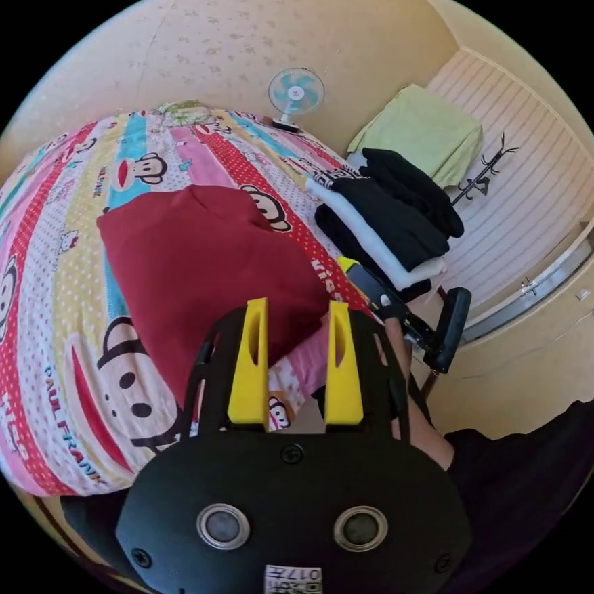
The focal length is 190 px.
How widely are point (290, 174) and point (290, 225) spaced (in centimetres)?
33.2

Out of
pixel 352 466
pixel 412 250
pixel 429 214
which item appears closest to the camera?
pixel 352 466

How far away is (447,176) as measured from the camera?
1329 mm

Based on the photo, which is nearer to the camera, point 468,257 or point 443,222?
point 443,222

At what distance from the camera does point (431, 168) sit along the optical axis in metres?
1.330

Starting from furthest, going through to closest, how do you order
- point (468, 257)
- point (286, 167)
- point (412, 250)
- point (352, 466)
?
point (468, 257)
point (286, 167)
point (412, 250)
point (352, 466)

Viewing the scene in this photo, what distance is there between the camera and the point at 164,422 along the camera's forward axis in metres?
0.163

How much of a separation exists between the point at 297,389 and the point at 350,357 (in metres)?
0.207

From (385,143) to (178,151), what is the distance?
6.663ft

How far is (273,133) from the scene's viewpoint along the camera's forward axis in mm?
933

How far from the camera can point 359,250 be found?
444 millimetres

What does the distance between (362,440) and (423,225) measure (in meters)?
0.502

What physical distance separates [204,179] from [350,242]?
441mm

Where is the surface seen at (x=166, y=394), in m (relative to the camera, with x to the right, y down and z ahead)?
(-0.159, 0.117, 0.182)

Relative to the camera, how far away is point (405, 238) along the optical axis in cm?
34.8

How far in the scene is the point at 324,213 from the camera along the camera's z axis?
50.3 centimetres

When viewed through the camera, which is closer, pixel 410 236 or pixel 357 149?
pixel 410 236

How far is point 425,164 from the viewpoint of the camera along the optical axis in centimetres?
135.5

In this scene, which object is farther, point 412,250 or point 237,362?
point 412,250

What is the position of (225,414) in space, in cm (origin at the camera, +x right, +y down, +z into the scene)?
(-2.7, 4.3, 6.0)

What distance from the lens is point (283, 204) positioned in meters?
0.507

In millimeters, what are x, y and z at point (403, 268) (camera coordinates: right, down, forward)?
(228, -63, 370)

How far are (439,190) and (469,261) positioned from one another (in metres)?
2.097
